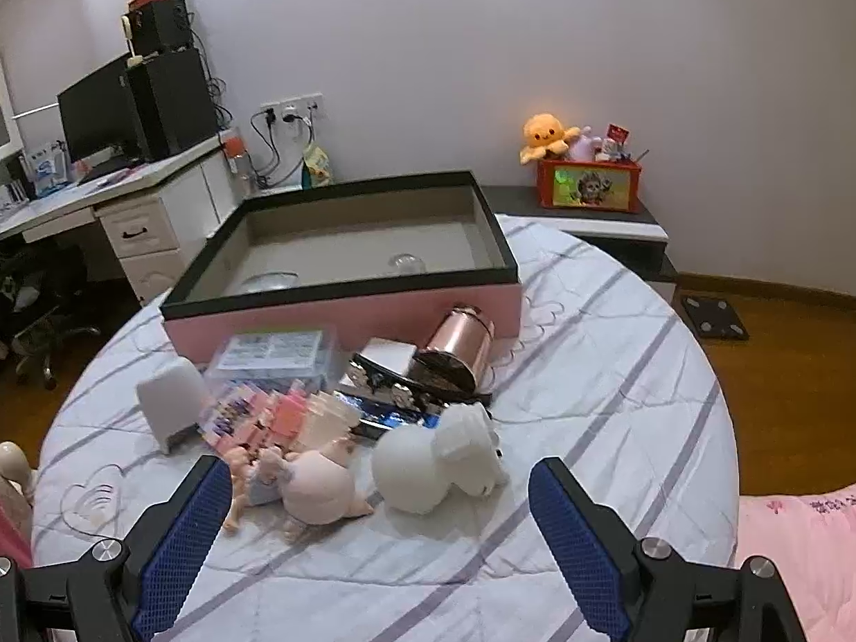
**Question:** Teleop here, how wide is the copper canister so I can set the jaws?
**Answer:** 4.0cm

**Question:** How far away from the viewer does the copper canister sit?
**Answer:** 26.2cm

